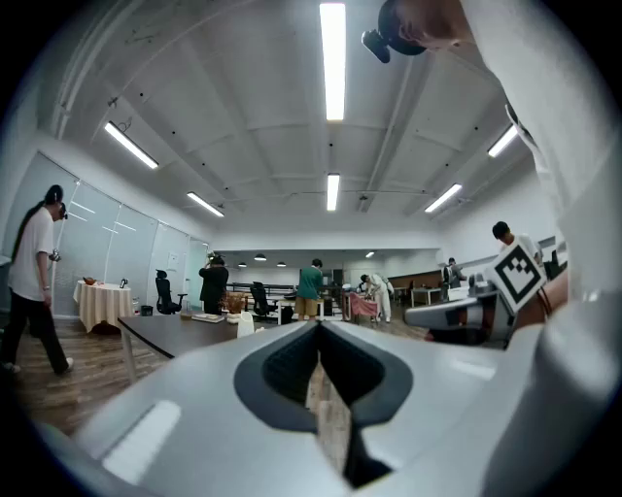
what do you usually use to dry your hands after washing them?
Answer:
a towel
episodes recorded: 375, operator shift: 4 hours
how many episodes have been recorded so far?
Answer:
375 episodes
Note to self: check how much farther the surface at column 224, row 198 is from the camera than the surface at column 205, row 136. Use m. Tell me briefly.
Answer:
About 1.68 meters.
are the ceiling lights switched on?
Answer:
yes, they're on
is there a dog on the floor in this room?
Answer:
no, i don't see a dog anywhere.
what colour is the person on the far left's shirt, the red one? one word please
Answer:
white
Estimate the camera's range to the surface at column 326, row 170. Use m. Tell me briefly.
Answer:
Roughly 3.01 meters from the viewpoint.
Which is nearer in depth, the surface at column 345, row 295 or the point seen at column 245, row 325? Answer in a sentence.
Answer:
I'd say the point seen at column 245, row 325.
